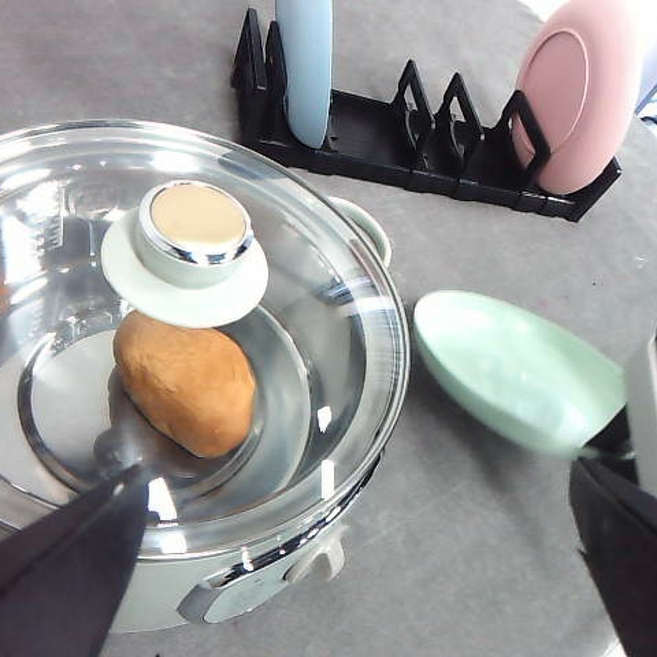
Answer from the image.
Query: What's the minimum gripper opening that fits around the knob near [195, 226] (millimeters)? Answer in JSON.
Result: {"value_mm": 62}
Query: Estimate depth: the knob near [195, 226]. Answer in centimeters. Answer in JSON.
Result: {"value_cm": 25.8}
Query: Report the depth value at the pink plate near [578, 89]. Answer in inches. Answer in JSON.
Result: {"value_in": 24.3}
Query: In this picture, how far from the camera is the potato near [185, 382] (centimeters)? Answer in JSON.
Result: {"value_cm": 32.2}
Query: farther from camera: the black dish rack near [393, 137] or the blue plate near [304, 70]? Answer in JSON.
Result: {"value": "black dish rack"}
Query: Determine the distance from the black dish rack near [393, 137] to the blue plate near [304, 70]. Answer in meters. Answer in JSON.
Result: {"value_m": 0.222}
